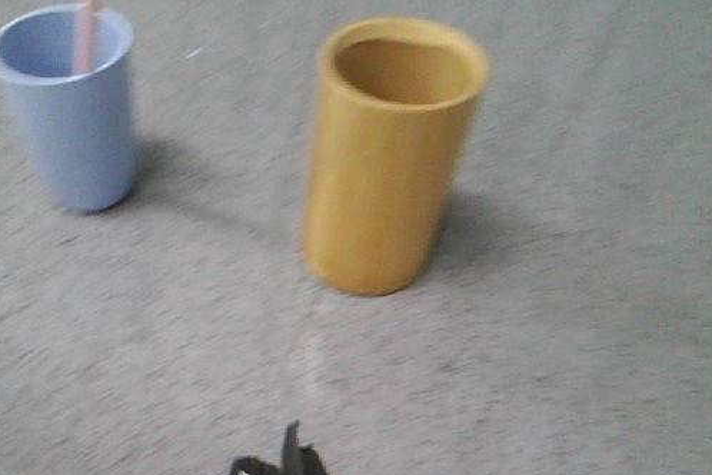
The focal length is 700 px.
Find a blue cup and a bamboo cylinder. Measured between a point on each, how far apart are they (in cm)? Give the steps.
Blue cup: at (69, 116), depth ≈ 39.6 cm
Bamboo cylinder: at (389, 160), depth ≈ 34.4 cm
Offset across the image ≈ 17.4 cm
Depth offset = 39.6 - 34.4 = 5.2 cm
Straight-line distance = sqrt(offset across the image^2 + depth offset^2) = sqrt(17.4^2 + 5.2^2) = 18.2 cm
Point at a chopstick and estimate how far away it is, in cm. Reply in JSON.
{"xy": [86, 19], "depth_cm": 35.3}
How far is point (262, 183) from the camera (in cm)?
49.1
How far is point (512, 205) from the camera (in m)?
0.480
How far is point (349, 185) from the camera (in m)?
0.363
